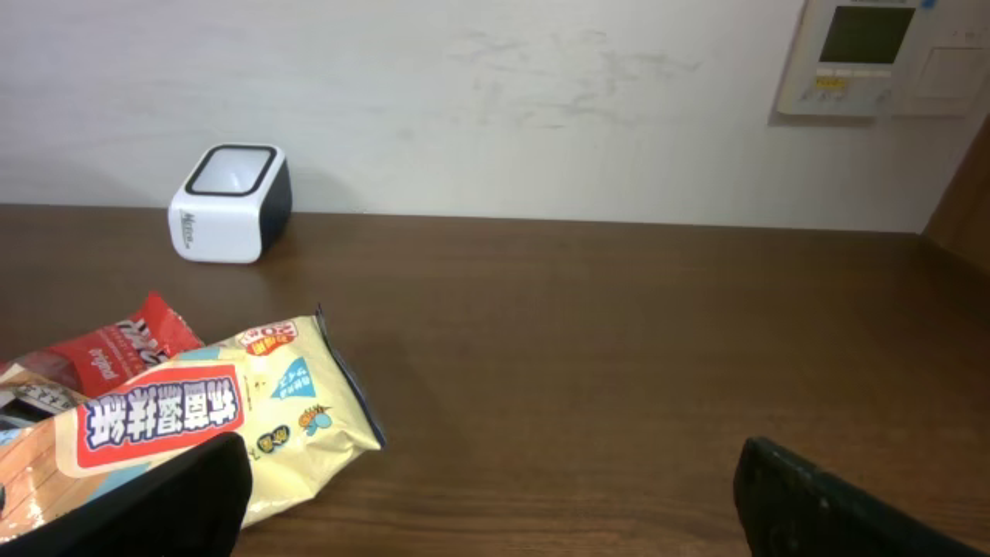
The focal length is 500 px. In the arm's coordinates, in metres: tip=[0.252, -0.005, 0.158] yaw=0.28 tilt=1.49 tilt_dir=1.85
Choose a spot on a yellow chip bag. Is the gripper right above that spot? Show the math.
Yellow chip bag: at (263, 386)
Spot straight below the gripper: below the image
Offset right in the image ≈ -0.129 m
Offset up in the image ≈ 0.155 m
Image right, in the arm's axes = (cos(yaw), sin(yaw)) = (cos(0.28), sin(0.28)) = (0.961, 0.276)
Image up, in the arm's axes = (-sin(yaw), cos(yaw)) = (-0.276, 0.961)
Move = offset right * image right + offset up * image up = -0.129 * (0.961, 0.276) + 0.155 * (-0.276, 0.961) = (-0.167, 0.113) m
Goal = tip + move = (0.252, -0.005) + (-0.167, 0.113) = (0.085, 0.108) m
Length of the move = sqrt((-0.167)^2 + 0.113^2) = 0.202 m
Lined up (within 0.02 m)? 0.202 >= 0.02, so no
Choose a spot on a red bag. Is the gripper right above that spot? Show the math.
Red bag: at (101, 358)
Spot straight below the gripper: below the image
Offset right in the image ≈ -0.247 m
Offset up in the image ≈ 0.183 m
Image right, in the arm's axes = (cos(yaw), sin(yaw)) = (cos(0.28), sin(0.28)) = (0.961, 0.276)
Image up, in the arm's axes = (-sin(yaw), cos(yaw)) = (-0.276, 0.961)
Move = offset right * image right + offset up * image up = -0.247 * (0.961, 0.276) + 0.183 * (-0.276, 0.961) = (-0.288, 0.108) m
Goal = tip + move = (0.252, -0.005) + (-0.288, 0.108) = (-0.036, 0.103) m
Length of the move = sqrt((-0.288)^2 + 0.108^2) = 0.308 m
Lined up (within 0.02 m)? 0.308 >= 0.02, so no
